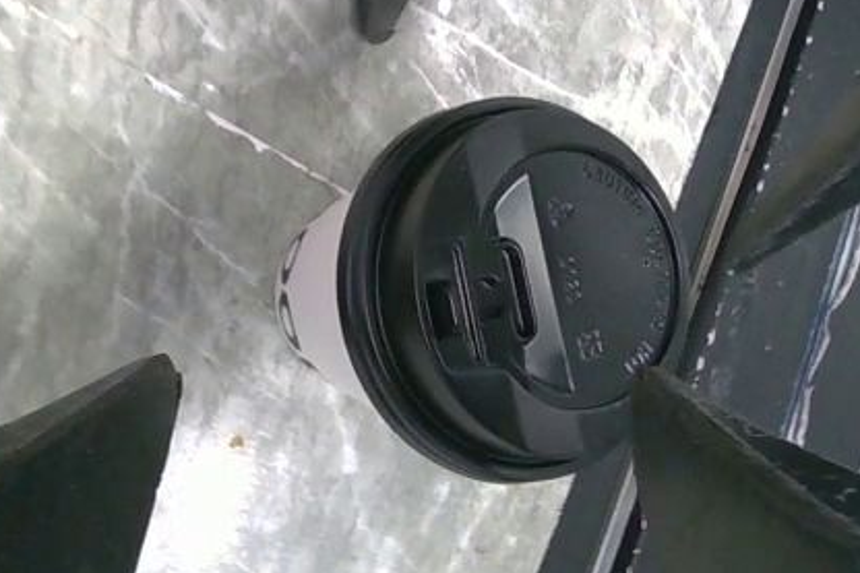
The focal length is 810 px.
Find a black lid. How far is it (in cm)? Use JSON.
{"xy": [509, 267], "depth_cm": 17.5}
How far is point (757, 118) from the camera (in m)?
0.386
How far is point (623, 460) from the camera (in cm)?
34.6
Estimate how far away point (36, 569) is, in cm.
9.8
